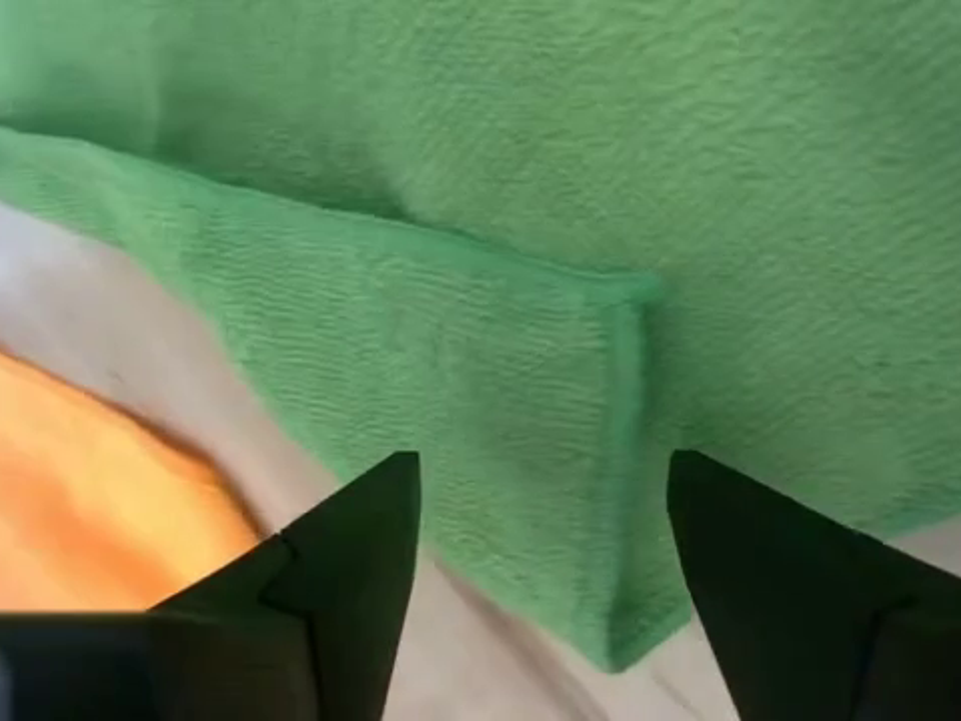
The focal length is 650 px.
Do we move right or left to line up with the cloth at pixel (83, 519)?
Left
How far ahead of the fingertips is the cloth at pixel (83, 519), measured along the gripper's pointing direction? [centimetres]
11.7 centimetres
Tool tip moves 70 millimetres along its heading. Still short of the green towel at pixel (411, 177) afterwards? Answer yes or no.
No
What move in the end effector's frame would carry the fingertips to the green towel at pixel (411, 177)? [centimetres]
Left: 2.5 centimetres, up: 4.6 centimetres, forward: 3.0 centimetres
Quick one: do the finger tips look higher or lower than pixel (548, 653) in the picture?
Higher
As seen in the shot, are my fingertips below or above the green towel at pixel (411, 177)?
Below
